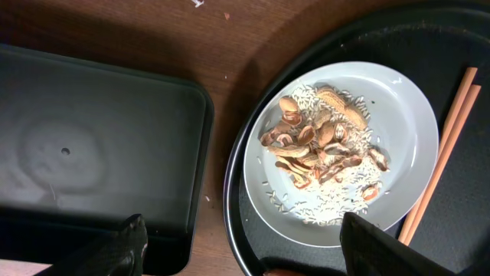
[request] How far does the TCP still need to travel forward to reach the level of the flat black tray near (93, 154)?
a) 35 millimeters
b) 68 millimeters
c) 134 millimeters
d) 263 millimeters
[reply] c) 134 millimeters
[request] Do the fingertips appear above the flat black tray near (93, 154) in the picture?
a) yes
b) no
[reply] b) no
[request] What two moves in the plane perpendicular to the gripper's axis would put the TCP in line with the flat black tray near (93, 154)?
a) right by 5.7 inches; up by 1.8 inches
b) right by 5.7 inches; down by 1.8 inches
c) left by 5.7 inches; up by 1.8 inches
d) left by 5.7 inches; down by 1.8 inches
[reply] d) left by 5.7 inches; down by 1.8 inches
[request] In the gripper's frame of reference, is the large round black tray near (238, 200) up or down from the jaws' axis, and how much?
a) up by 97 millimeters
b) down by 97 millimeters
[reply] b) down by 97 millimeters
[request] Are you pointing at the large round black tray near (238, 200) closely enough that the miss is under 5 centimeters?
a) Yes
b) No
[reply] b) No
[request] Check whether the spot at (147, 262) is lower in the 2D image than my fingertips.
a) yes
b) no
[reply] a) yes
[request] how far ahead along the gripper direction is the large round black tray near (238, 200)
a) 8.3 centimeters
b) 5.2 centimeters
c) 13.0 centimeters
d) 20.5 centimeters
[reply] c) 13.0 centimeters
